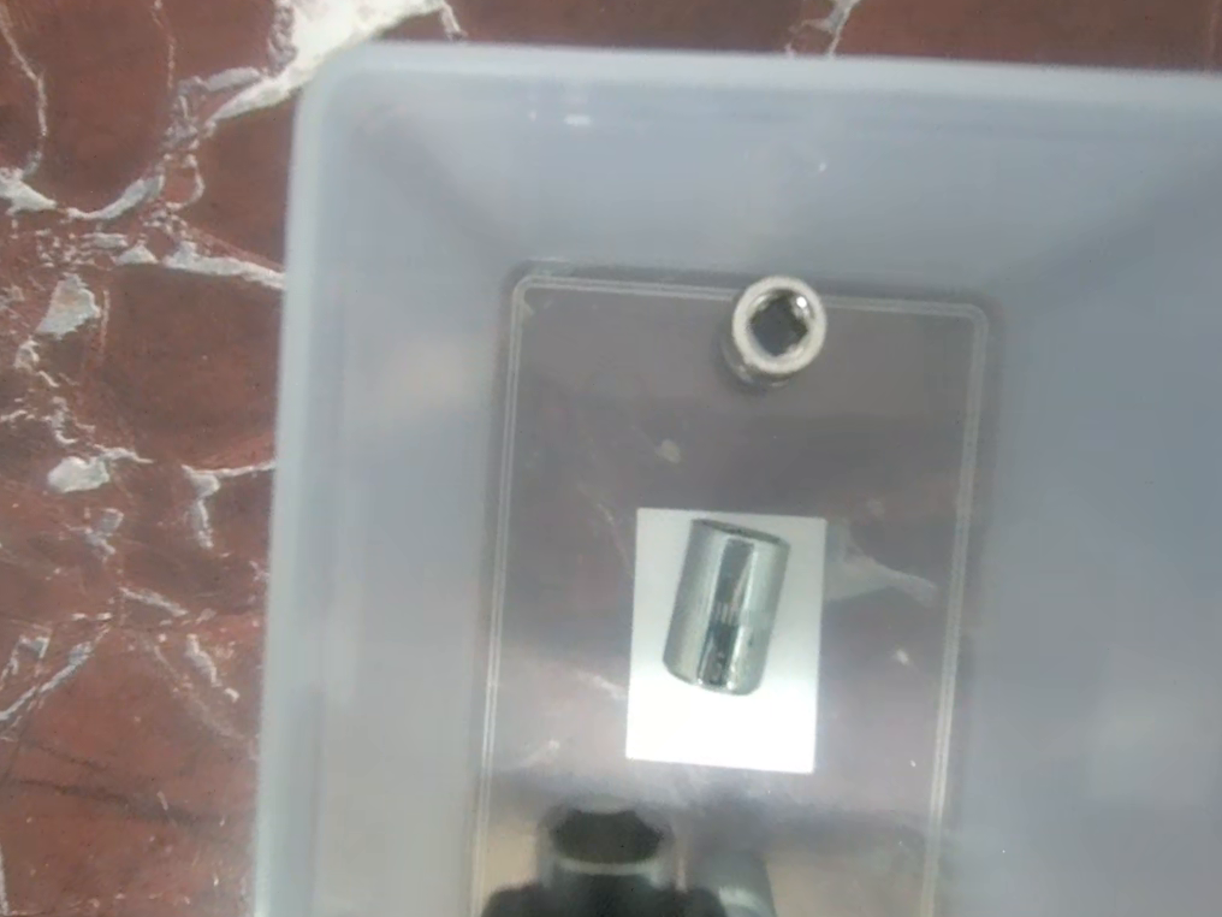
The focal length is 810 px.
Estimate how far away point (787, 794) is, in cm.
15.5
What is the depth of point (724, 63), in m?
0.08
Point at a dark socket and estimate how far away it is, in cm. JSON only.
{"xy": [606, 857], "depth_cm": 8.6}
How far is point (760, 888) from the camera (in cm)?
15.2
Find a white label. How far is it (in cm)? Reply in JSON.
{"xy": [737, 732], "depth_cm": 15.5}
